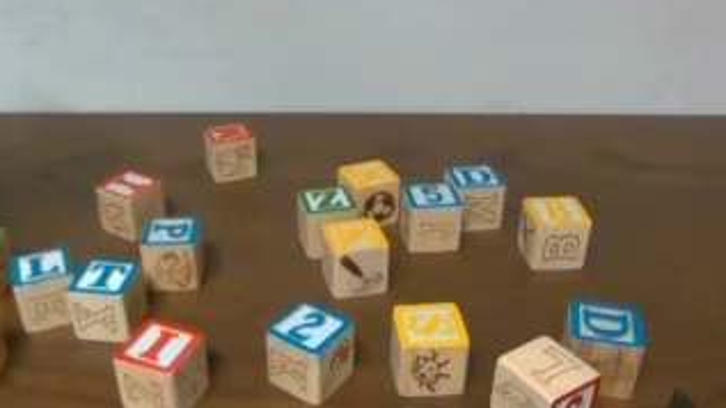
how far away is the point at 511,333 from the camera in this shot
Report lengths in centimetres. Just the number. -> 37.9
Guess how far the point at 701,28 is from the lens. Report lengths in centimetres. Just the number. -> 59.5
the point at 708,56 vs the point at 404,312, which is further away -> point at 708,56
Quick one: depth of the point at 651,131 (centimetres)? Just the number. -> 59.5
